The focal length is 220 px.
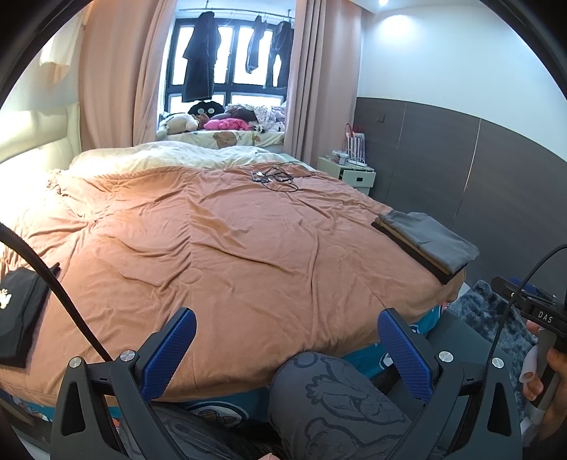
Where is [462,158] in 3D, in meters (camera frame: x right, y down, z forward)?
(1.227, -0.594, 1.033)

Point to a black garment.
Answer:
(19, 311)

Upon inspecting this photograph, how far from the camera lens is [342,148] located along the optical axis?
192.3cm

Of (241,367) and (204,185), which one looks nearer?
(241,367)

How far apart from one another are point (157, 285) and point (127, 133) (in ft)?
5.084

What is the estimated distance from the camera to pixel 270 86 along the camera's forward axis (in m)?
1.913

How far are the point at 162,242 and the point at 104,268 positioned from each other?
0.180 metres

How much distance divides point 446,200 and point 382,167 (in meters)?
0.672

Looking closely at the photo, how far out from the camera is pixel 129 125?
3.804 ft

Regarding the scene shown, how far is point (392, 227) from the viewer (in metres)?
0.650

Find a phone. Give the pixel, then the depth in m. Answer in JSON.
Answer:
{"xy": [256, 177], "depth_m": 1.090}

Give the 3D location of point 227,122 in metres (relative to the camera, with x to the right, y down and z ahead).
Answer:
(-0.503, -1.069, 1.647)

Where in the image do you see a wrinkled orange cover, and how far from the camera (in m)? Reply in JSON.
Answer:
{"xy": [230, 248], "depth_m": 0.527}

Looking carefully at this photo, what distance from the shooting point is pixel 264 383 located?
29.9 centimetres

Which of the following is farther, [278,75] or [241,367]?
[278,75]

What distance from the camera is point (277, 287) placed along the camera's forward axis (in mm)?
424

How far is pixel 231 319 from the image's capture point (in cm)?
34.5

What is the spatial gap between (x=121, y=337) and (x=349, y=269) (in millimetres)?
497

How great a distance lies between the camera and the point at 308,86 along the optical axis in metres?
1.462

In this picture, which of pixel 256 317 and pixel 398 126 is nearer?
pixel 256 317
